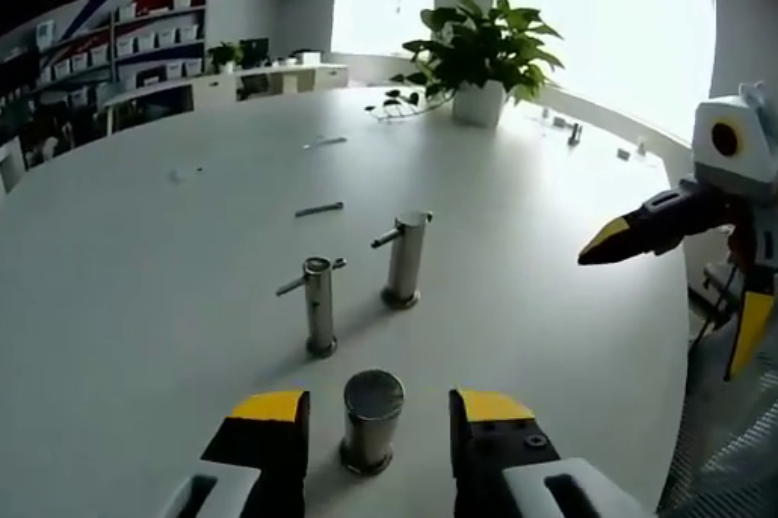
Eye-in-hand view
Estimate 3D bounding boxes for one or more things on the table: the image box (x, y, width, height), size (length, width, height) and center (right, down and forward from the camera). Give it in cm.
1. metal cylinder: [340, 370, 65, 106]; [2.0, 2.0, 6.4]; [-0.7, 7.1, 11.5] cm
2. metal cylinder: [302, 257, 35, 101]; [1.4, 1.3, 6.4]; [-3.7, 3.0, 16.6] cm

